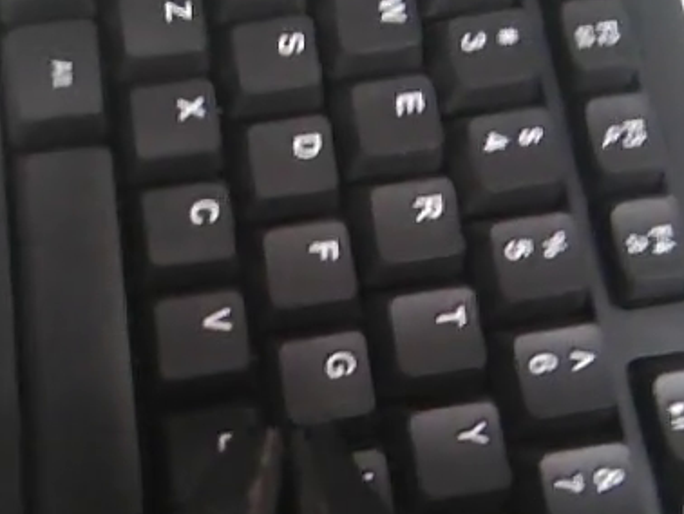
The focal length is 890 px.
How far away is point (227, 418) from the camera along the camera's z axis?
140mm

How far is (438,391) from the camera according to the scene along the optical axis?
14.7 cm

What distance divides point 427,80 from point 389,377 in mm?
53

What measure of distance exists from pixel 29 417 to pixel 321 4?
0.292 ft

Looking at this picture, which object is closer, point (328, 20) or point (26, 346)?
point (26, 346)

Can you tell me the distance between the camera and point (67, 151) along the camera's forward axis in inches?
5.94

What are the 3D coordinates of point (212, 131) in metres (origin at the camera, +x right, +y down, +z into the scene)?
(-0.022, -0.022, 0.154)

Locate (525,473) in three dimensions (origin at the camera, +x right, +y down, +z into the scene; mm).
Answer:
(29, 34, 143)

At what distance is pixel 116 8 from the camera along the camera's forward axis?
160 mm

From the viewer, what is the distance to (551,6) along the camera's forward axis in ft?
0.55

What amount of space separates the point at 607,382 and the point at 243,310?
60 millimetres

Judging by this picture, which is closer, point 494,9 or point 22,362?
point 22,362

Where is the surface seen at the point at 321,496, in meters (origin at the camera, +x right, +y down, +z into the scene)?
(-0.002, 0.025, 0.093)

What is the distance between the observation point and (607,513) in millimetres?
141

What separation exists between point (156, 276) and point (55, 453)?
0.03 meters

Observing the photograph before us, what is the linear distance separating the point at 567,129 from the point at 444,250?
0.03m

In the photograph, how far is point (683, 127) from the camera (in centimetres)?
16.6

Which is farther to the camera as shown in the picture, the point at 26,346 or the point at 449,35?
the point at 449,35

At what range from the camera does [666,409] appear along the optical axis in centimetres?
14.7

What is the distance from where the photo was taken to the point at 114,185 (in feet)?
0.49

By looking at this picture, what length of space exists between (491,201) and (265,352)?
47 mm
